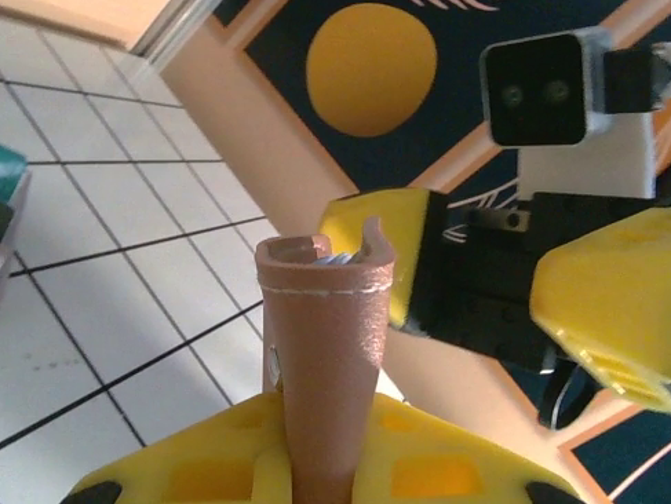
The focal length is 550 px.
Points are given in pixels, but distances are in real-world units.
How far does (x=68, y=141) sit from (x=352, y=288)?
0.515 metres

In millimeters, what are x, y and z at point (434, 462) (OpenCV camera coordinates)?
(13, 27, 73)

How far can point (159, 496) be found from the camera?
6.7 centimetres

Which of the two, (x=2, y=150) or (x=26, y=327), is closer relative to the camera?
(x=2, y=150)

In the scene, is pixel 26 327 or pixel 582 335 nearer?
pixel 582 335

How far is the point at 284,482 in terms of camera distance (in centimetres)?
6.7

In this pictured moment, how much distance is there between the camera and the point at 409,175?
28.90 inches

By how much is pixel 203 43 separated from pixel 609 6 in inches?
21.29

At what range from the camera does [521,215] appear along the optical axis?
0.745 feet

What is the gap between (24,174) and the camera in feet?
1.096

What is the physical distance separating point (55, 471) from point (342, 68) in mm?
601

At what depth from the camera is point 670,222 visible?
150 mm

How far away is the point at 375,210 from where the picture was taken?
209 millimetres

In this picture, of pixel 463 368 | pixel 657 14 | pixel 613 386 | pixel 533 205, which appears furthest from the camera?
pixel 463 368

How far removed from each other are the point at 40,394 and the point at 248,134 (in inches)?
21.06

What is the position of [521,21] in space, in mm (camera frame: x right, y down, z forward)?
(228, -283, 667)

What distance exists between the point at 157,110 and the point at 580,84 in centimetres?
59.8

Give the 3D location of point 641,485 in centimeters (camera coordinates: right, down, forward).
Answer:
(37.3, 28.5, 70.0)

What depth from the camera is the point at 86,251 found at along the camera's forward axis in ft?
1.412

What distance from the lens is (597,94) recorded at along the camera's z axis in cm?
20.1

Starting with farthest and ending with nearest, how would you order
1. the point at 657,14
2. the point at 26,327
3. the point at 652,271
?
the point at 657,14, the point at 26,327, the point at 652,271

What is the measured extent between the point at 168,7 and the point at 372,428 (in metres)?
0.823
